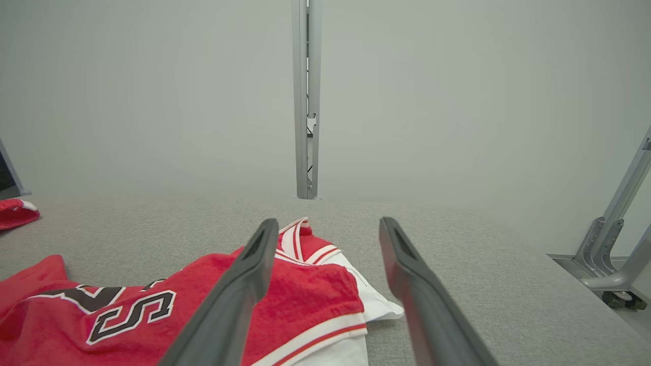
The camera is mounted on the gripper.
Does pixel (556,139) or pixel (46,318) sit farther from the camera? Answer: pixel (556,139)
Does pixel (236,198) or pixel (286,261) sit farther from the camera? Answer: pixel (236,198)
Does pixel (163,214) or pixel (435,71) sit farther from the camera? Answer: pixel (435,71)
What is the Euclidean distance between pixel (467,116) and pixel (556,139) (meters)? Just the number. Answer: 0.283
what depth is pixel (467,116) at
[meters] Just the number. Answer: 0.710
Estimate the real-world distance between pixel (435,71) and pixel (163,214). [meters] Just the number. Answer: 0.731
